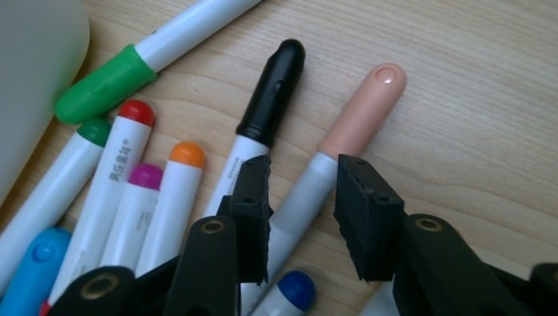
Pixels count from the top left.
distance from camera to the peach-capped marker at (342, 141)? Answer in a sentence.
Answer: It's 0.115 metres away.
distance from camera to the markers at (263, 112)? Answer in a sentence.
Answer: It's 0.116 metres away.
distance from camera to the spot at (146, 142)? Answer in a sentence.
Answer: It's 0.134 metres away.
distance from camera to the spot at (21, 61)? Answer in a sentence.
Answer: It's 0.105 metres away.
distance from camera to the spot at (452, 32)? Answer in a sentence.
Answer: It's 0.128 metres away.
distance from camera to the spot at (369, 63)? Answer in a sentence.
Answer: It's 0.129 metres away.
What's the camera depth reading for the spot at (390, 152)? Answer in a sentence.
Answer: It's about 0.123 metres away.
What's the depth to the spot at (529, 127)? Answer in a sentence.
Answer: The spot at (529, 127) sits about 0.119 metres away.
